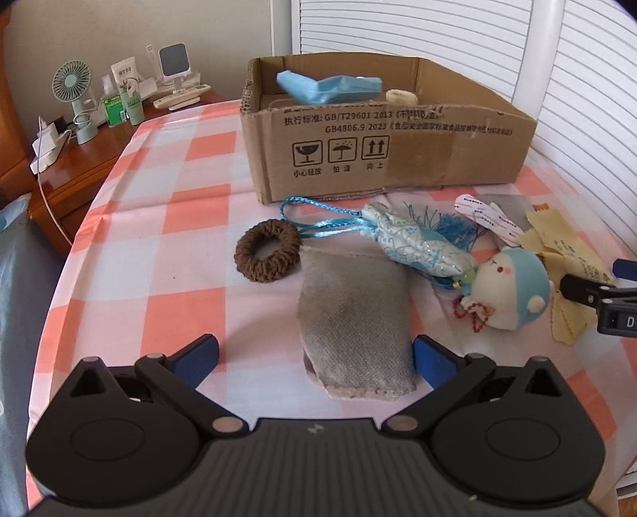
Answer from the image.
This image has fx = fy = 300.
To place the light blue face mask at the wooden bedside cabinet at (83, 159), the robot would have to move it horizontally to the left in the image.
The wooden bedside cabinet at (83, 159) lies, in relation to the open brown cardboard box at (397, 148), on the left side of it in the image.
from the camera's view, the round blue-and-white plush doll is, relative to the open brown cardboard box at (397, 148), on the right.
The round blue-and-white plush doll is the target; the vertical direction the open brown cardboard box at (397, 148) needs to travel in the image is down.
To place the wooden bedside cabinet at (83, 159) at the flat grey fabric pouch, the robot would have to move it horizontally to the right in the image.
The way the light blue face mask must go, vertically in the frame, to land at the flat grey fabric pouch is down.
